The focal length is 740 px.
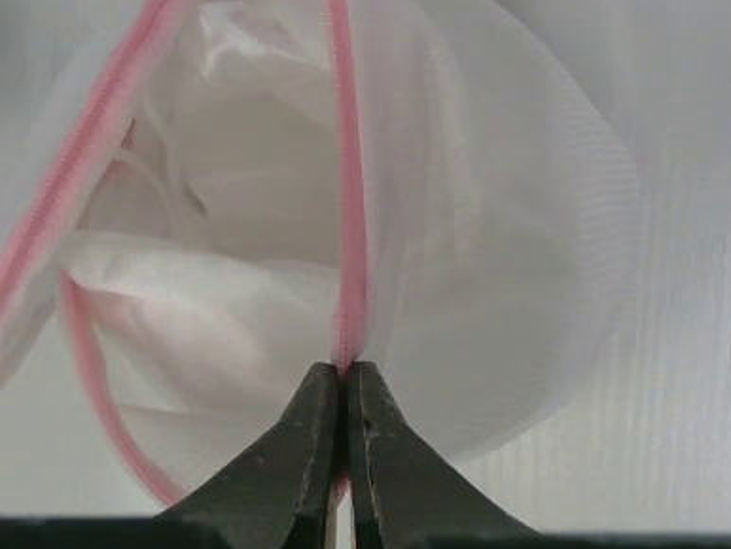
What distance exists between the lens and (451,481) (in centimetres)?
8.9

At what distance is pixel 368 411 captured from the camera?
11.4 cm

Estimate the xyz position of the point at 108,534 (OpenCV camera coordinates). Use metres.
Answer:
(-0.012, 0.012, 0.034)

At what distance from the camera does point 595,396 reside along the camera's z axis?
0.820 ft

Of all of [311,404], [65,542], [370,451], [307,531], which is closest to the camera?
[65,542]

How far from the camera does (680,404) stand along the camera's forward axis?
0.241 metres

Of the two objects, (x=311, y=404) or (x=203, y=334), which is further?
(x=203, y=334)

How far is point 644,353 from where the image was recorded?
0.798 feet

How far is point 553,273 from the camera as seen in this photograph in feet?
0.791

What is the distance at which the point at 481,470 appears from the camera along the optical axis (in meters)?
0.266

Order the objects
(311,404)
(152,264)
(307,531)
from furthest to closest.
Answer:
(152,264), (311,404), (307,531)

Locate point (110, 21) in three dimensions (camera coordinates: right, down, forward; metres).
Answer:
(-0.104, -0.103, 0.301)

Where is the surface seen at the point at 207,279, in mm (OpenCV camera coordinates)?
(-38, 1, 176)

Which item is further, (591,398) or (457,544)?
(591,398)

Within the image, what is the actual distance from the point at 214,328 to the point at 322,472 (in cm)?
9.1

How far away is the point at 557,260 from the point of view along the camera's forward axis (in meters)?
0.241

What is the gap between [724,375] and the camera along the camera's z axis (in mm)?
236

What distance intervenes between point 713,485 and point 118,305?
0.193 metres

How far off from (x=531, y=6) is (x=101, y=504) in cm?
26.9

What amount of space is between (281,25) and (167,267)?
0.215 feet

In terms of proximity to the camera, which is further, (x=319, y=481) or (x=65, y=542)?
(x=319, y=481)

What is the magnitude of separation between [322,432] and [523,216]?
0.488 ft

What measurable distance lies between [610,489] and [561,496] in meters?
0.017
